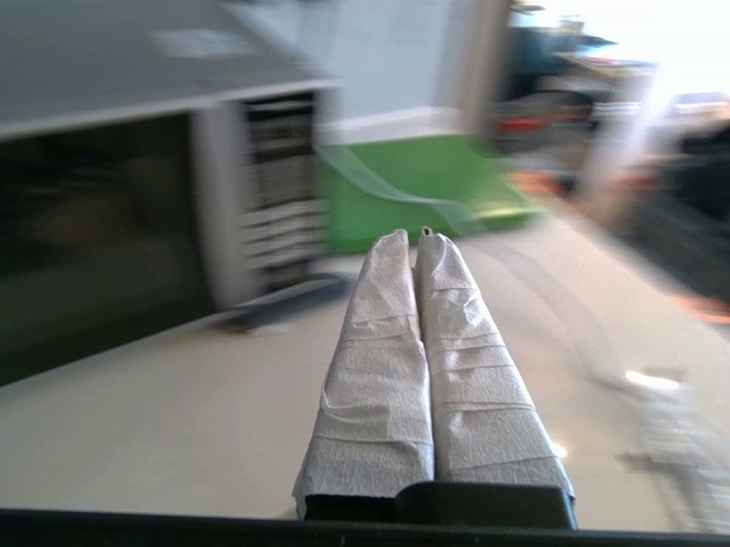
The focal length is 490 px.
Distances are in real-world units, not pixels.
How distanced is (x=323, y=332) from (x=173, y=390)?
0.18 meters

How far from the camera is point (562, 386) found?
55.9 centimetres

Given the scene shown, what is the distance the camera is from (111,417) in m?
0.50

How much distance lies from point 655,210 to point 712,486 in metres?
0.80

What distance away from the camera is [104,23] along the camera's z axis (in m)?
0.55

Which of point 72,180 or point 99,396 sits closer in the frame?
point 72,180

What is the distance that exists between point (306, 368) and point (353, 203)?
0.29 m

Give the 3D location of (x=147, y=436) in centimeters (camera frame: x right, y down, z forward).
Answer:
(-21.8, 16.3, 48.2)

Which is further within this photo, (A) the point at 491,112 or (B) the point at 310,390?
(A) the point at 491,112

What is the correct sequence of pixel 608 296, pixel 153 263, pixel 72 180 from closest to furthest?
1. pixel 72 180
2. pixel 153 263
3. pixel 608 296

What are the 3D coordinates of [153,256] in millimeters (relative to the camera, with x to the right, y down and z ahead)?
(-204, -17, 470)

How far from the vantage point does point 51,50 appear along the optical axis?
18.84 inches

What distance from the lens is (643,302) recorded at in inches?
25.69

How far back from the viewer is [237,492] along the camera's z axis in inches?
17.48

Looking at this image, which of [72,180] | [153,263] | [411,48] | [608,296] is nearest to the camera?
[72,180]

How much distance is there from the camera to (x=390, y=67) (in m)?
0.86

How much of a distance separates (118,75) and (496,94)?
30.02 inches

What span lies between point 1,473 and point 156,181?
1.019 ft

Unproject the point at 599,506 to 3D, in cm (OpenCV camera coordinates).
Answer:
(22.3, 22.1, 45.5)

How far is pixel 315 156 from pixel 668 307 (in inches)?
20.14

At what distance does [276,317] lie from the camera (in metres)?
0.60

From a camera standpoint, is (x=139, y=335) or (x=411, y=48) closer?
(x=139, y=335)

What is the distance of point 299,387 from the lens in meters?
0.54
